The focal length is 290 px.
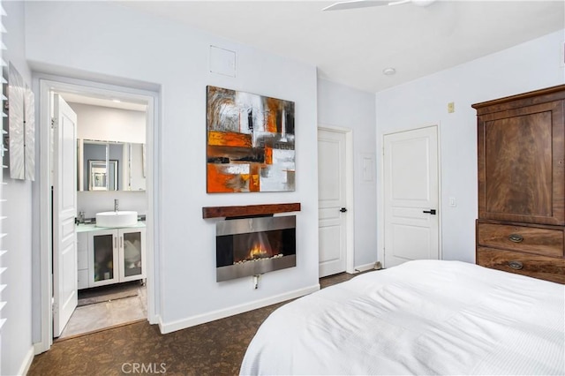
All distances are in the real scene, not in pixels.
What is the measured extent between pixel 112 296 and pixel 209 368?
2025 mm

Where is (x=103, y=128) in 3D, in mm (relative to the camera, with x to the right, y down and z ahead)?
(-2489, -830, 3971)

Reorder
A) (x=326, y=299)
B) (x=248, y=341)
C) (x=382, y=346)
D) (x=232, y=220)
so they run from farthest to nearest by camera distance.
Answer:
(x=232, y=220) → (x=248, y=341) → (x=326, y=299) → (x=382, y=346)

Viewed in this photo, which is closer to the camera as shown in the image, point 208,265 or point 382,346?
point 382,346

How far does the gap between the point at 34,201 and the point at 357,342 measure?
2.49 metres

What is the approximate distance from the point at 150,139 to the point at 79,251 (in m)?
1.86

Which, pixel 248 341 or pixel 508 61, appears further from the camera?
pixel 508 61

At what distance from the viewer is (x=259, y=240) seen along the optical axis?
9.59 ft

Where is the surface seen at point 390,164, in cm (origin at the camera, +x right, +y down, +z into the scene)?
(158, -34, 417)

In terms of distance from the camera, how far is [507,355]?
0.90 metres

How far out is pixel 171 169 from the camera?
2484 mm

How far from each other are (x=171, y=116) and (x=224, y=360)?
6.56 ft

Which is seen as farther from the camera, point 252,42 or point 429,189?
point 429,189

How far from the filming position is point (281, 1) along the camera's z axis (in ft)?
7.26

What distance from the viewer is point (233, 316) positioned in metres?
2.76

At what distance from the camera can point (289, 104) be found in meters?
3.11

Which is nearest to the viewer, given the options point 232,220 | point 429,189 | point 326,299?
point 326,299

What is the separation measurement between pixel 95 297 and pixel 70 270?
77cm

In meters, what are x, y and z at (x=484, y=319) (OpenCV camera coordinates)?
(0.79, 0.52, 1.12)

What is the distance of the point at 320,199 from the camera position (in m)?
3.87

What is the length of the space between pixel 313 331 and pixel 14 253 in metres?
1.90

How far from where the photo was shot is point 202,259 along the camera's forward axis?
2.63 m

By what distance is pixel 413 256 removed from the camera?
12.7 feet
